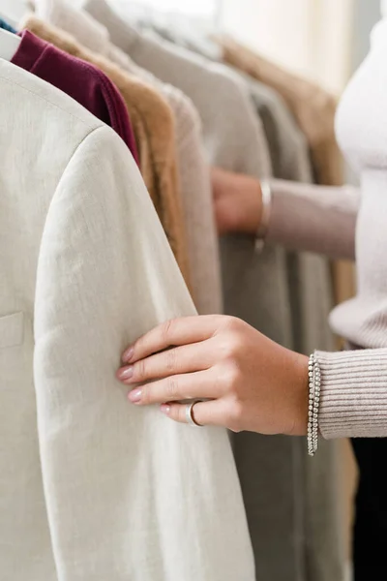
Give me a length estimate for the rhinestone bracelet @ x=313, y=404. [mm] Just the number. 70
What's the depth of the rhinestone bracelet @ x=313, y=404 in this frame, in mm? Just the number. 675
